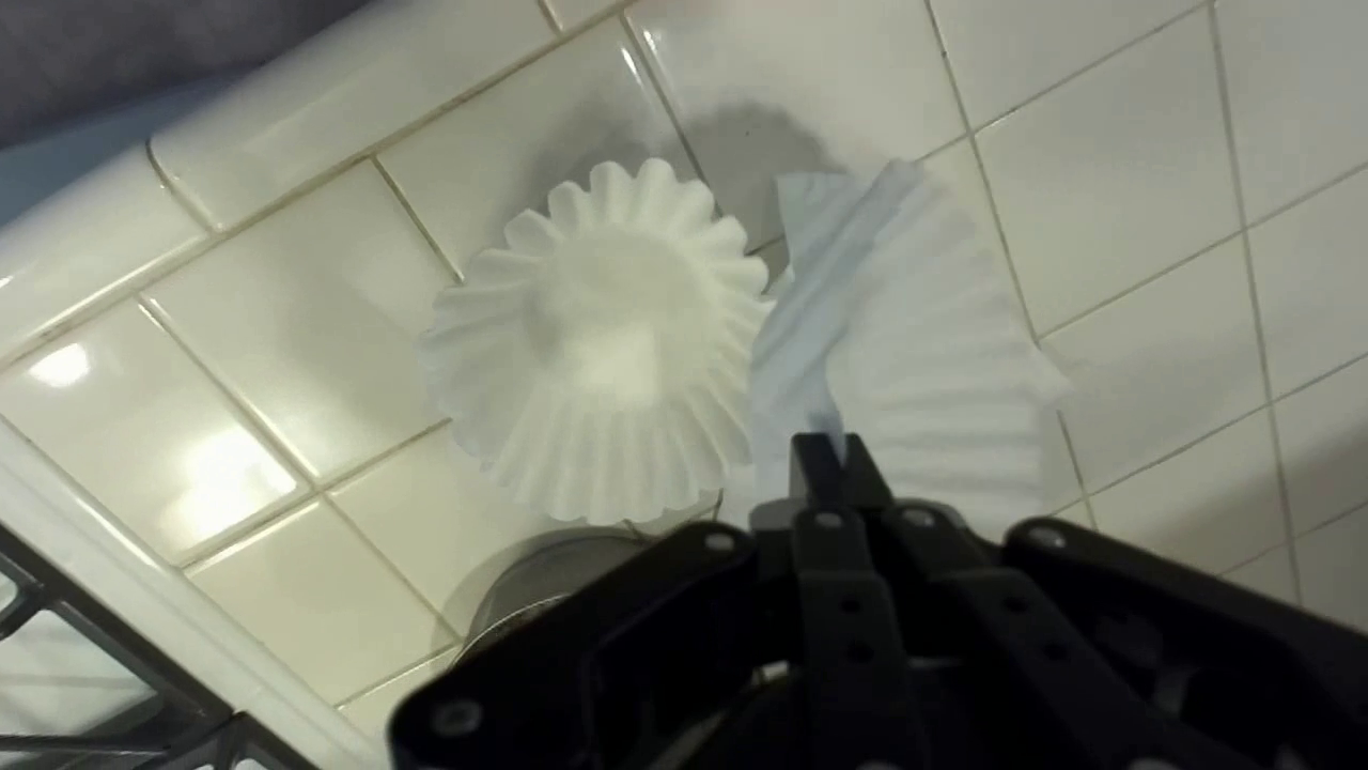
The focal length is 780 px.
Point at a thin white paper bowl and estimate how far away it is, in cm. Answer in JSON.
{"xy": [586, 340], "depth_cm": 35.9}
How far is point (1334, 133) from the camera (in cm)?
37.7
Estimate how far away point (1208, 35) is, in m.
0.35
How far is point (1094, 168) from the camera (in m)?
0.37
